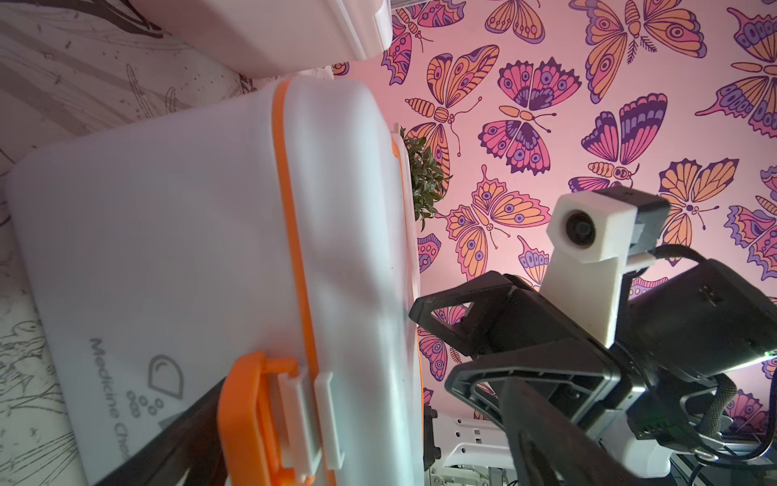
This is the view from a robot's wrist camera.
**Question:** how far left or right do the fingers have to go to be in line with the orange latch at <248, 420>
(in mm) No need to be exact. Positive means right.
**Answer:** -32

